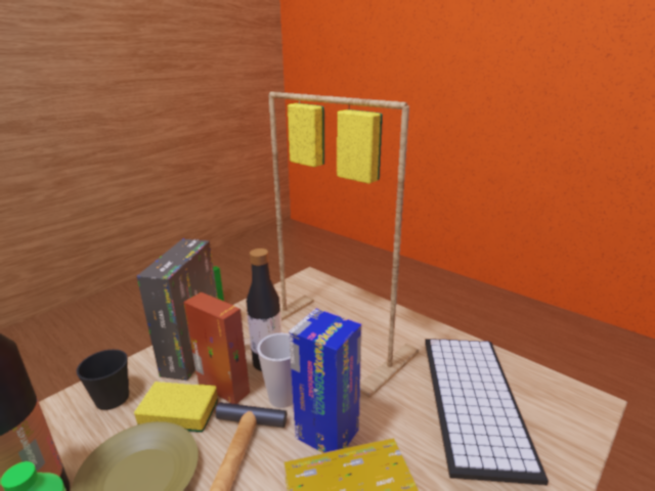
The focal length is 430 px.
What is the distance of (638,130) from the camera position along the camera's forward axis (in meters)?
2.027

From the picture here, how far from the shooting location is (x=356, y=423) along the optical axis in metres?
0.651

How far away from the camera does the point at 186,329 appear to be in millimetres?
752

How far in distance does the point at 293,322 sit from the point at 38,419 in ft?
1.640

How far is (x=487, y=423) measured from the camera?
0.654 m

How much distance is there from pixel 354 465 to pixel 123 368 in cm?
40.0

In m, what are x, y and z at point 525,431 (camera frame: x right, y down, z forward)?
(0.299, 0.280, 0.645)

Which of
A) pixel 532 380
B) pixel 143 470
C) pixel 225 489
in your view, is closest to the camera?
pixel 225 489

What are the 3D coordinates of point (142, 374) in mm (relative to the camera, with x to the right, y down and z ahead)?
(-340, 238, 786)

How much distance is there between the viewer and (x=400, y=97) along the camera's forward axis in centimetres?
279.8

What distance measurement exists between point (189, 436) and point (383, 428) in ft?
0.965

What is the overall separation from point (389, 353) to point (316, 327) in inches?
9.52

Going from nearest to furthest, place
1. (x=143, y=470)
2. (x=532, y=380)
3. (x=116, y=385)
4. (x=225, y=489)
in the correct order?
(x=225, y=489), (x=143, y=470), (x=116, y=385), (x=532, y=380)

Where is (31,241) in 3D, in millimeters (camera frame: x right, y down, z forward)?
(-1661, -20, 2394)

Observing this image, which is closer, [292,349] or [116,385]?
[292,349]

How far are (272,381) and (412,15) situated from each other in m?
2.547

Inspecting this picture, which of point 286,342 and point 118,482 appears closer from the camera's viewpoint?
point 118,482

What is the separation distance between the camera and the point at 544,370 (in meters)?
0.785

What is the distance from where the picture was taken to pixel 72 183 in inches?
97.28

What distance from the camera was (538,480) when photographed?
1.883ft

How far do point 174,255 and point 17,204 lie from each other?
2.089 meters

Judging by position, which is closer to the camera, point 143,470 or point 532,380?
point 143,470

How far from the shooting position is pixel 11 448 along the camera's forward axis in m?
0.486
